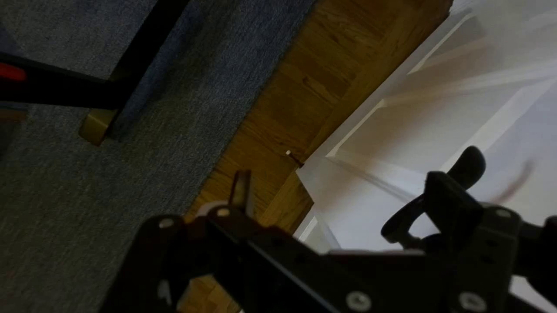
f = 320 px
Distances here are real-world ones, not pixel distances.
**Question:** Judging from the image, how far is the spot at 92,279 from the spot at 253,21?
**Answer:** ~44.9 inches

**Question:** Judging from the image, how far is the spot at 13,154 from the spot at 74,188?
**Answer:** ~9.4 inches

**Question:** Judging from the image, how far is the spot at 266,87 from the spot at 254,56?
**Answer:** ~4.6 inches

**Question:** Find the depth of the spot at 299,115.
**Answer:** ~47.3 inches

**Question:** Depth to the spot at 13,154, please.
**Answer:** ~45.2 inches

